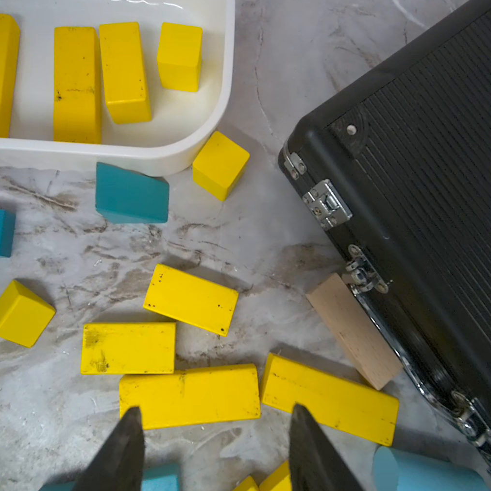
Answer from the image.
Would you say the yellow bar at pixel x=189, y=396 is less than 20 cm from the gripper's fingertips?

Yes.

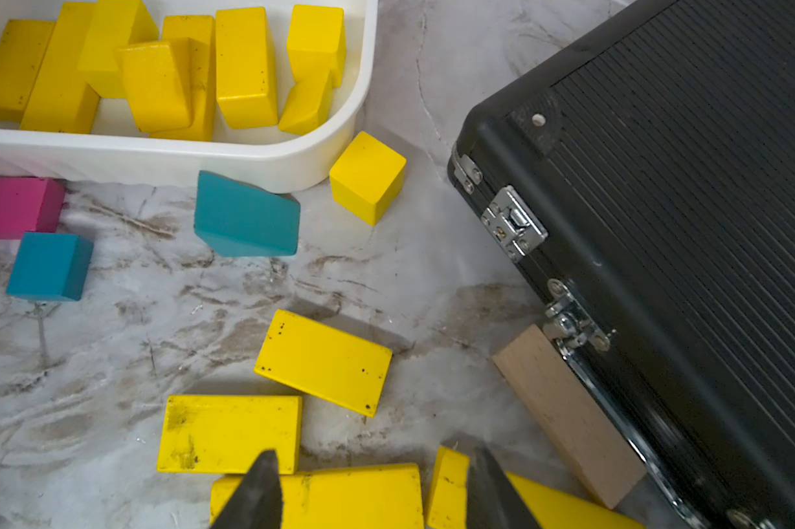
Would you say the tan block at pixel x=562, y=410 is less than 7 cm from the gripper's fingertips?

No.

